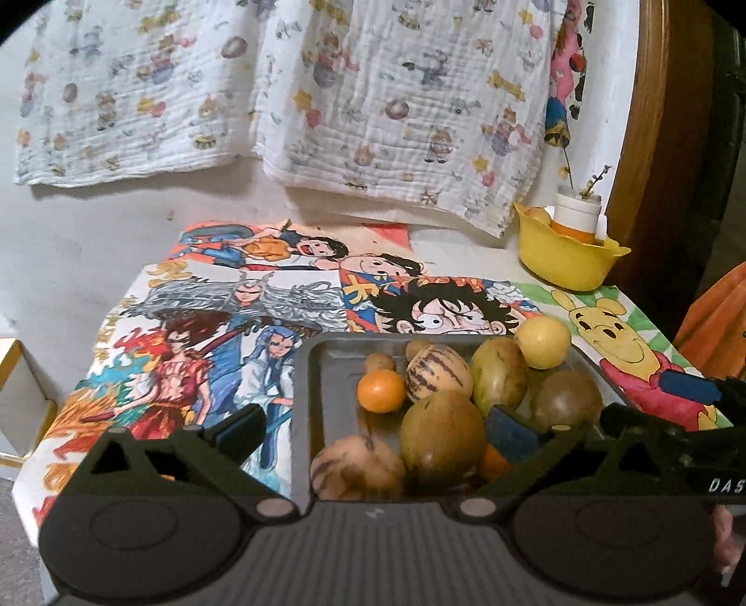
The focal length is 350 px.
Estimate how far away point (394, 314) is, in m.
0.380
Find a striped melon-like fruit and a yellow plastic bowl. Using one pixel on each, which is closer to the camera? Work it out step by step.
Striped melon-like fruit: pixel (436, 369), depth ≈ 23.7 cm
Yellow plastic bowl: pixel (571, 264), depth ≈ 46.7 cm
Depths: 23.7 < 46.7
Closer: striped melon-like fruit
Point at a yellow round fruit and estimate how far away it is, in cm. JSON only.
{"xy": [542, 337], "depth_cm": 30.3}
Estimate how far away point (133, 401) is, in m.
0.217
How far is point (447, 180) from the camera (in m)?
0.519
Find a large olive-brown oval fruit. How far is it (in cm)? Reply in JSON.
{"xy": [441, 434], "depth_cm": 18.3}
